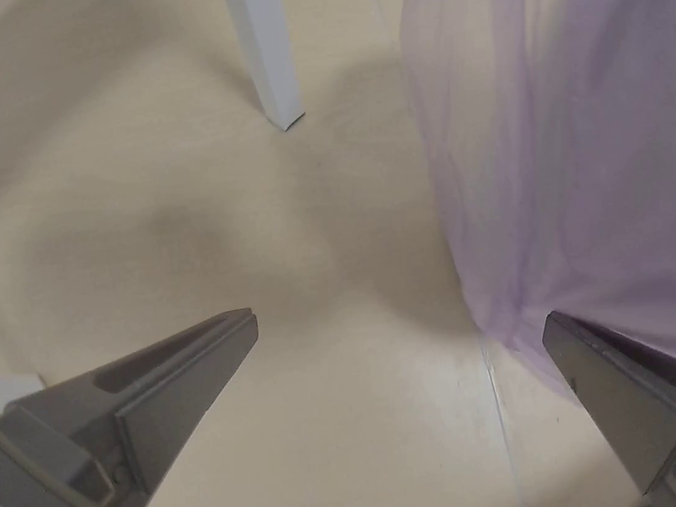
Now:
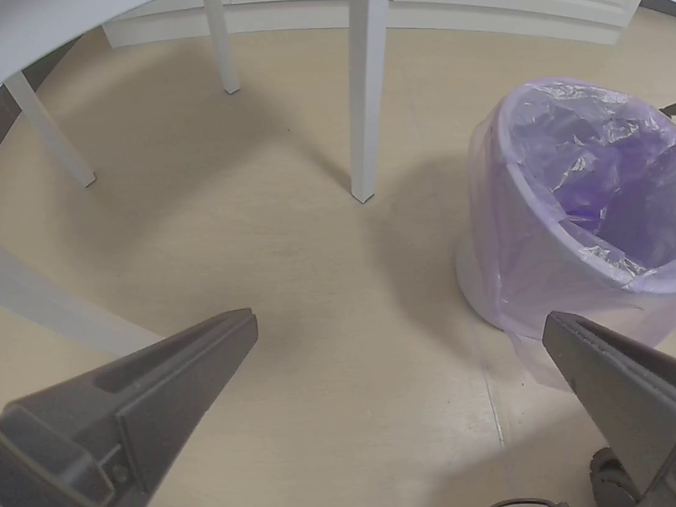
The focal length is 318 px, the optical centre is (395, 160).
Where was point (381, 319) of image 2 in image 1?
[317, 339]
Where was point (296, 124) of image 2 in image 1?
[195, 19]
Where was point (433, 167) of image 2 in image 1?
[404, 67]
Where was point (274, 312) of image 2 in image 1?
[144, 330]
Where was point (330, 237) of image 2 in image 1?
[228, 194]
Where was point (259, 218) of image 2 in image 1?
[125, 169]
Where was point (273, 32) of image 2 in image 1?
out of view
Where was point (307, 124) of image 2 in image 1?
[210, 17]
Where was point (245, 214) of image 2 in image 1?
[107, 165]
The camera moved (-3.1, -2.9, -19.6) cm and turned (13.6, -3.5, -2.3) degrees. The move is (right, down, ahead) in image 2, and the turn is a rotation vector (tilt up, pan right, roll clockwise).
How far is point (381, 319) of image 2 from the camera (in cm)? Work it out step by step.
Match in image 1: (317, 339)
Lens distortion: too large to triangulate
Depth by eye ≈ 36.2 cm
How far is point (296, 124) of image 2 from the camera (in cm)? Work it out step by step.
Match in image 1: (195, 19)
Lens distortion: too large to triangulate
Depth by eye ≈ 55.9 cm
